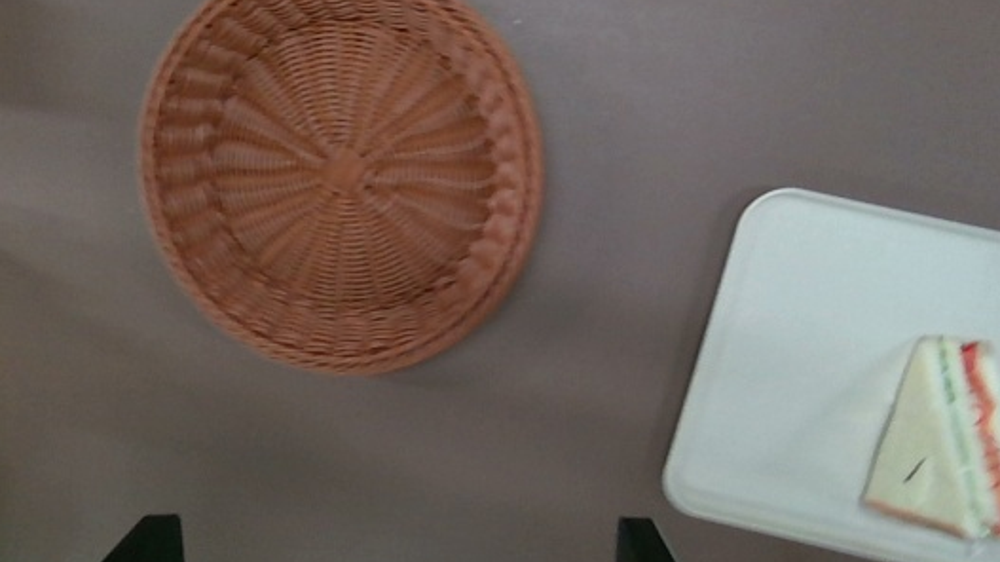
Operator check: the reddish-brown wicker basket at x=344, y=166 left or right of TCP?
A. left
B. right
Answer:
A
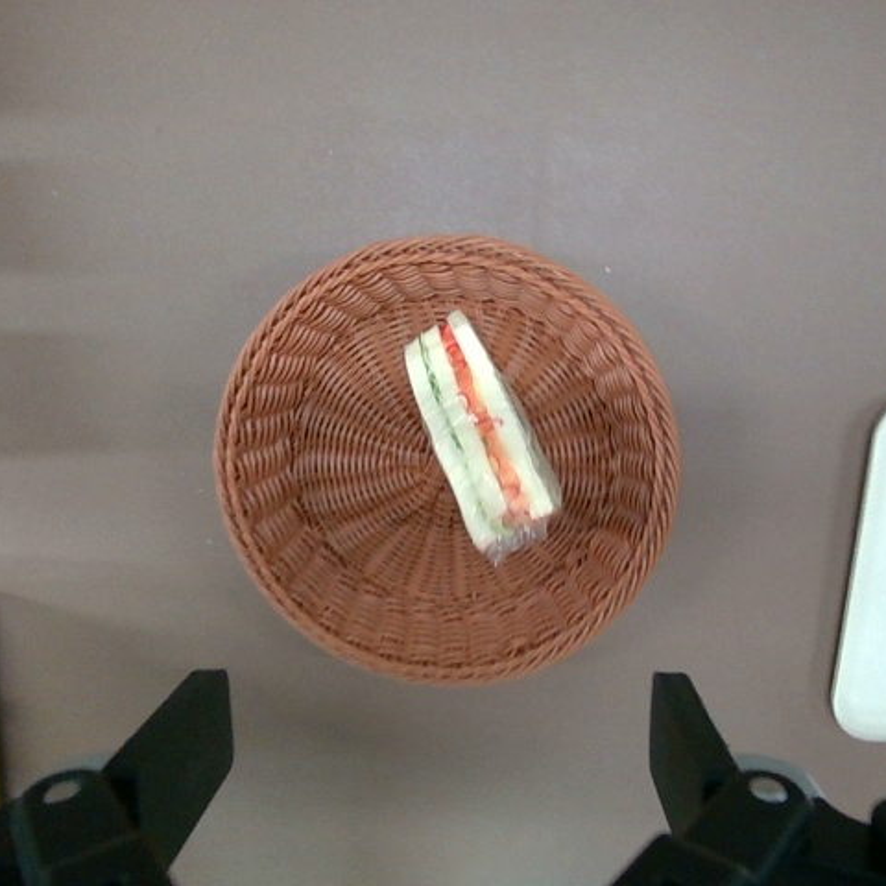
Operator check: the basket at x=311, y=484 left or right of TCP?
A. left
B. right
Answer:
A
